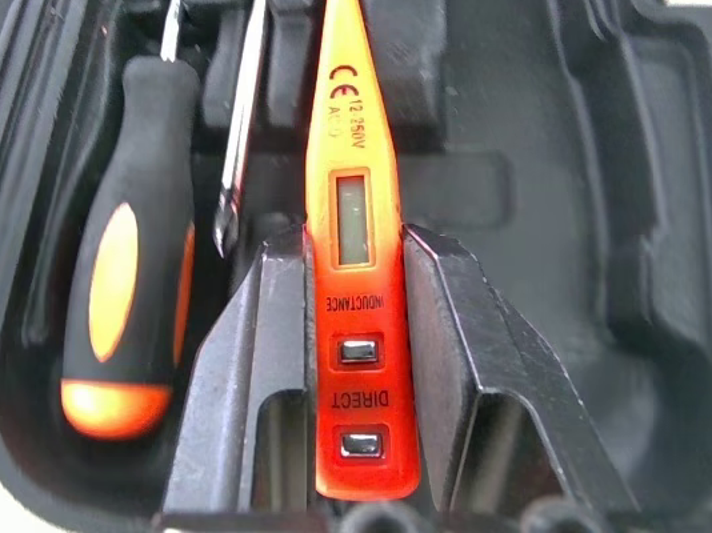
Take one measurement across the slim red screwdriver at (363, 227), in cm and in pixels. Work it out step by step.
Real size ≈ 1.7 cm
Edge pixels: (307, 230), (402, 226)
Size in the image = √((402 − 307)² + (230 − 226)²) = 95 px
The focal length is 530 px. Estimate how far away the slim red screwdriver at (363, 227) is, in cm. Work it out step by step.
Depth = focal length × real size ÷ size in the image = 530 × 1.7 ÷ 95 = 9.5 cm
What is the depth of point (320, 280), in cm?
9.0
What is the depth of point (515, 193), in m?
0.125
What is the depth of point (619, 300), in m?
0.108
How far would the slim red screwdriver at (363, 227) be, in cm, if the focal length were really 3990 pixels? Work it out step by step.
Depth = focal length × real size ÷ size in the image = 3990 × 1.7 ÷ 95 = 71.4 cm
